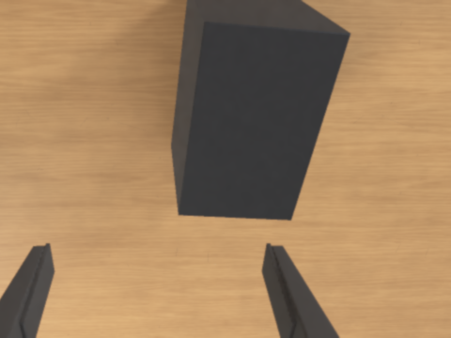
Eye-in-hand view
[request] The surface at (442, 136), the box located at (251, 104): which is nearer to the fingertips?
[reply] The box located at (251, 104)
